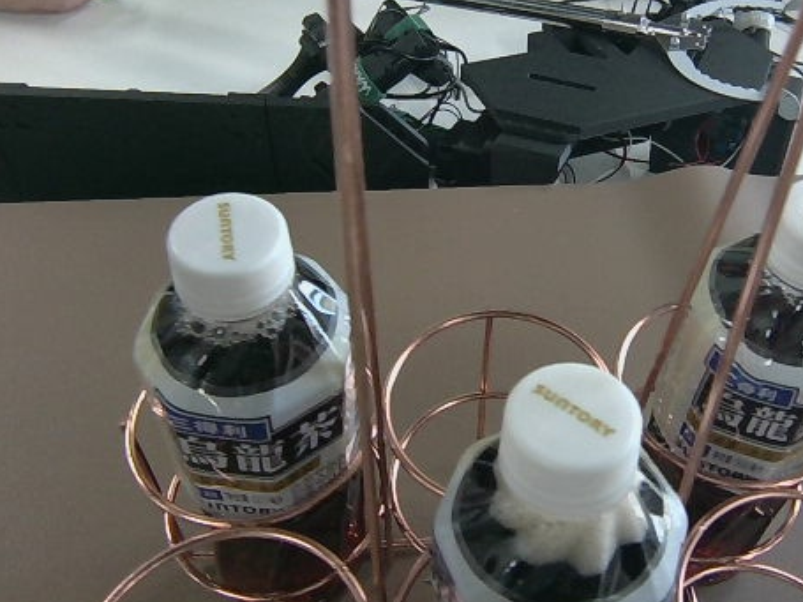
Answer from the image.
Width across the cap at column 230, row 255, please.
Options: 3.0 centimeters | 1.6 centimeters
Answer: 3.0 centimeters
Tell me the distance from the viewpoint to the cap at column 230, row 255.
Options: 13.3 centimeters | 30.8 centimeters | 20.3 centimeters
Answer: 20.3 centimeters
